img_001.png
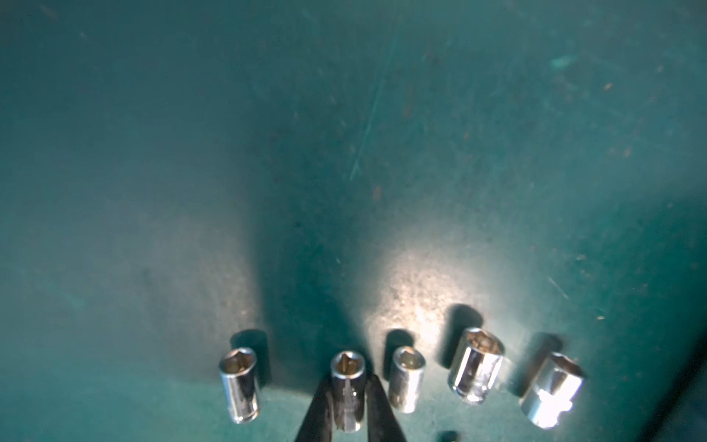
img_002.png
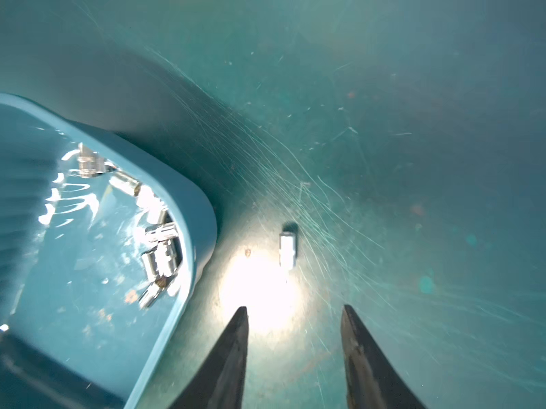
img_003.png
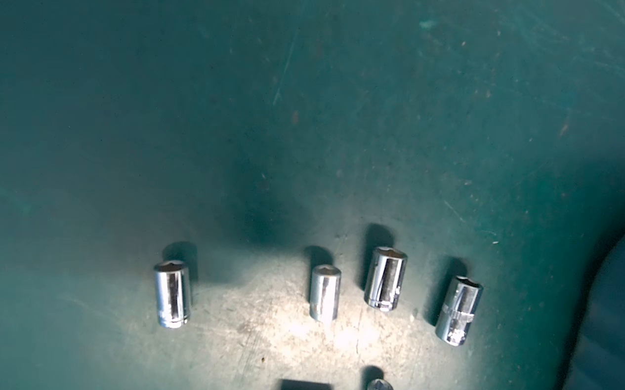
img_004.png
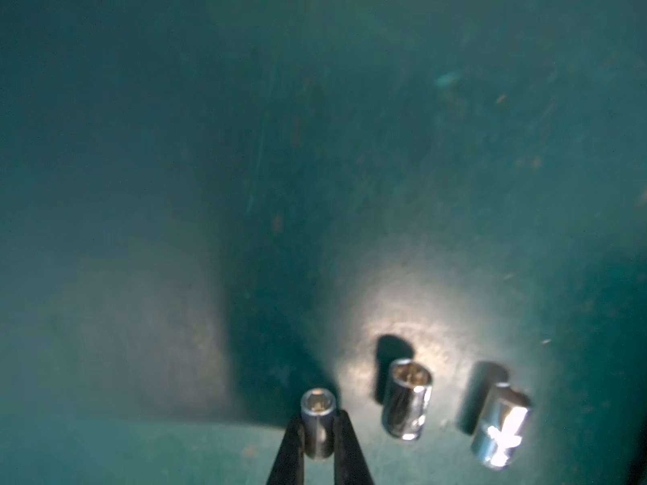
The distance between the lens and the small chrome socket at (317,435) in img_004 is 8.3 cm.
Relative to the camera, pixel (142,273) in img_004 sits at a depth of 7.6 cm.
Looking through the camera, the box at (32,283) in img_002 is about 21.5 cm away.
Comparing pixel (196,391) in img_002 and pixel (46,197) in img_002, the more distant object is pixel (46,197) in img_002.
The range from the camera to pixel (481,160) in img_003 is 13.1 cm.
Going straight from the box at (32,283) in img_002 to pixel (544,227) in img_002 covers 41.6 cm.
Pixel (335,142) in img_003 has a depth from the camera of 12.1 cm.
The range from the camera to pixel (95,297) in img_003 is 12.0 cm.
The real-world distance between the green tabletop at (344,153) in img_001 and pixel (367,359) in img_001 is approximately 6.9 cm.
